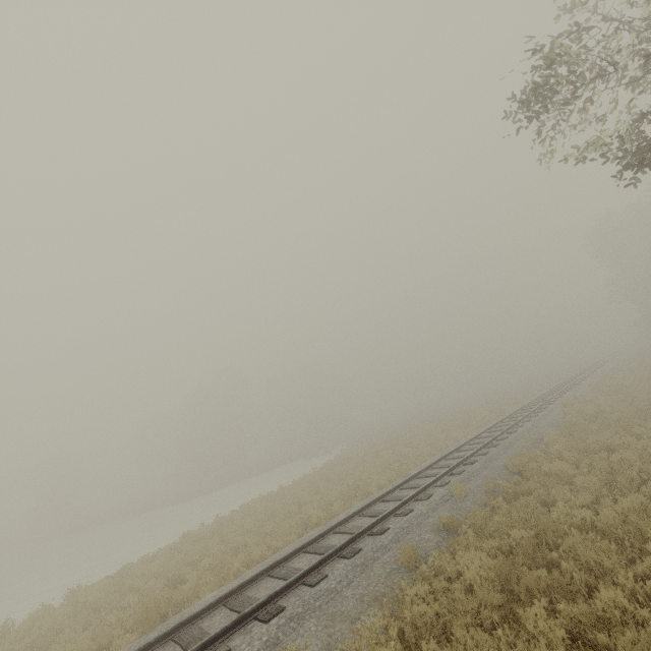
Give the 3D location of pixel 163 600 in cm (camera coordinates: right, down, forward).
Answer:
(-514, 871, 1030)

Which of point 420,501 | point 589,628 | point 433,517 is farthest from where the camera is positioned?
point 420,501

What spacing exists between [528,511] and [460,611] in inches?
146

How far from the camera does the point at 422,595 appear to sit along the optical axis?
6199mm

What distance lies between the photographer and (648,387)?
19.0 metres

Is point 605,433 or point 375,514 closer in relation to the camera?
point 375,514

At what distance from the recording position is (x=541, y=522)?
7176 millimetres

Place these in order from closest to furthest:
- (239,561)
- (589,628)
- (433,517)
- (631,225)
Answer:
(589,628)
(433,517)
(239,561)
(631,225)

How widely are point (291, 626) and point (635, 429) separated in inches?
503

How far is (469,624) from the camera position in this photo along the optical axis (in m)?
5.43

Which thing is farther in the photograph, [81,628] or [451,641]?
[81,628]

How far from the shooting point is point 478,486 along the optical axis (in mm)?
10891

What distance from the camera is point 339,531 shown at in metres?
10.2

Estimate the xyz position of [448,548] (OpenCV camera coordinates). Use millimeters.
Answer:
(2980, 5429, 7914)

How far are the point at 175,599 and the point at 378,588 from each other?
6.77 m

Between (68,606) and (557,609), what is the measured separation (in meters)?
17.2

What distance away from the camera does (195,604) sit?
8789 millimetres

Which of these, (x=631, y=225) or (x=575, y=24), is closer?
(x=575, y=24)
